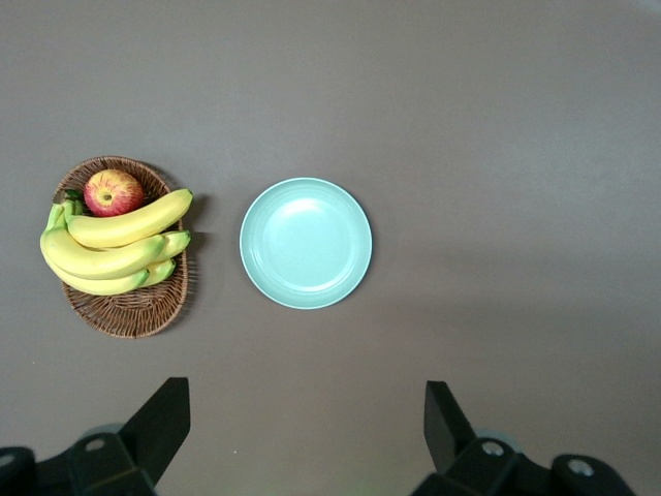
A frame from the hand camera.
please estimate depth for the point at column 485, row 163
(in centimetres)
~59.9 centimetres
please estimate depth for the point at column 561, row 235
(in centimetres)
~60.9 centimetres
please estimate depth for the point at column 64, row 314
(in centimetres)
~66.2 centimetres
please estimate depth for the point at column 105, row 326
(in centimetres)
~62.9 centimetres
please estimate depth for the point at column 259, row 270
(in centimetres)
~62.0 centimetres
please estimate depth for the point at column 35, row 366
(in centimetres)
~67.7 centimetres
